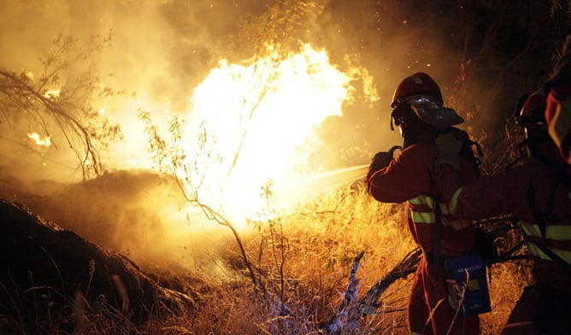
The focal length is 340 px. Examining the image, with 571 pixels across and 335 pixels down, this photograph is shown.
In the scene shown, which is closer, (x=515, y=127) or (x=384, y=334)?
(x=384, y=334)

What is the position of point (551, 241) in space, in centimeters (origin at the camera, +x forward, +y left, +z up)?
(178, -138, -38)

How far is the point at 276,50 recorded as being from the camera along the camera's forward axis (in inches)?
299

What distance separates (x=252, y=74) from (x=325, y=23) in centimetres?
438

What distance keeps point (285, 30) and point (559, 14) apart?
5.72 m

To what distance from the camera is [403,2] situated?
31.3ft

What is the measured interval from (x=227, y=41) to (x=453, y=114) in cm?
832

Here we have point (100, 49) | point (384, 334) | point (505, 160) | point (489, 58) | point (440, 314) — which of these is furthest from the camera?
point (100, 49)

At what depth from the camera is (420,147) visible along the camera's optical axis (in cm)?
230

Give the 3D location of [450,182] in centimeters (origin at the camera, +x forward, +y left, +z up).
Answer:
(211, -101, -9)

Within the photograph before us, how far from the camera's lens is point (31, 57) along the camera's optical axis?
11047 millimetres

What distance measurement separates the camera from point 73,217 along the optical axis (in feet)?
18.9

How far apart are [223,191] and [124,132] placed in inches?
321

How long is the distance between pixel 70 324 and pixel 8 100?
8.88 meters

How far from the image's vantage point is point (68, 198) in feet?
20.5

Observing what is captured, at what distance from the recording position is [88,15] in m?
12.4

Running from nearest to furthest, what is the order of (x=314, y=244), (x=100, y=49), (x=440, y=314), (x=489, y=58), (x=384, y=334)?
(x=440, y=314)
(x=384, y=334)
(x=314, y=244)
(x=489, y=58)
(x=100, y=49)

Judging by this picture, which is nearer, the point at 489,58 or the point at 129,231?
the point at 129,231

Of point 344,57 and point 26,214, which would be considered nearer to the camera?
point 26,214

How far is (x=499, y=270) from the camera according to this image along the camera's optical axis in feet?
15.3

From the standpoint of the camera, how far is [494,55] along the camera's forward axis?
9.67 metres

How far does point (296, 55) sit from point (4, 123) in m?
10.2

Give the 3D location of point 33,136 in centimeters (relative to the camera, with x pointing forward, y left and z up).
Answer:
(1175, 861, 107)
